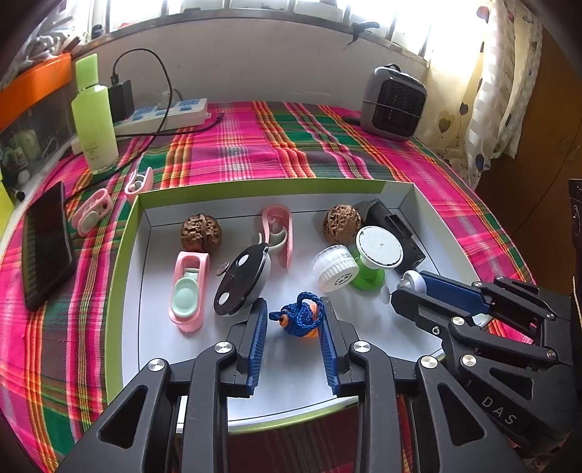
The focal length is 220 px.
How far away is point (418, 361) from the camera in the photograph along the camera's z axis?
6.4 centimetres

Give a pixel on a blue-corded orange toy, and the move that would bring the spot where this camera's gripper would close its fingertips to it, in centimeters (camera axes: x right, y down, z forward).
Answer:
[299,317], offset (0.5, 0.1, -2.1)

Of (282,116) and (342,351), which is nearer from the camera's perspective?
(342,351)

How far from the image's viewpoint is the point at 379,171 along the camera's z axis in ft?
0.839

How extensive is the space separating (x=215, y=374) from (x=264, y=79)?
546 mm

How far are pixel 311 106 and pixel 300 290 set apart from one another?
16.18 inches

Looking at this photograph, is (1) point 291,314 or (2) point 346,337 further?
(1) point 291,314

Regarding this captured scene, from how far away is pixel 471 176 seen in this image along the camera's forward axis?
0.430 meters

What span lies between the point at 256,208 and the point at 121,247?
0.334 feet

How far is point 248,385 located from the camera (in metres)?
0.064

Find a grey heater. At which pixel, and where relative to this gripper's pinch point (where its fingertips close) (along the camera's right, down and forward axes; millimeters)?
(392, 104), offset (172, -278, 164)

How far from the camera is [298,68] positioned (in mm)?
399

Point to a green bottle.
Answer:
(94, 117)

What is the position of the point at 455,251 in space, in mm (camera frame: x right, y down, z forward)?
(137, 3, 150)

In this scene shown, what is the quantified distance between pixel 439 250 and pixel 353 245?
83mm

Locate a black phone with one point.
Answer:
(46, 243)

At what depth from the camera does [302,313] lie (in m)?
0.110

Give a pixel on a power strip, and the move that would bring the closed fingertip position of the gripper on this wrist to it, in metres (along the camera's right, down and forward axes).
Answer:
(159,113), offset (-0.200, -0.239, 0.123)

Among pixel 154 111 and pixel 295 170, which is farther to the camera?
pixel 154 111

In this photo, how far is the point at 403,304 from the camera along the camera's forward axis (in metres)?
0.124

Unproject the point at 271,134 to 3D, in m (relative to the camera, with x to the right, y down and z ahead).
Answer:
(-0.026, -0.158, 0.283)

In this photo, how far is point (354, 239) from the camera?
0.516 feet
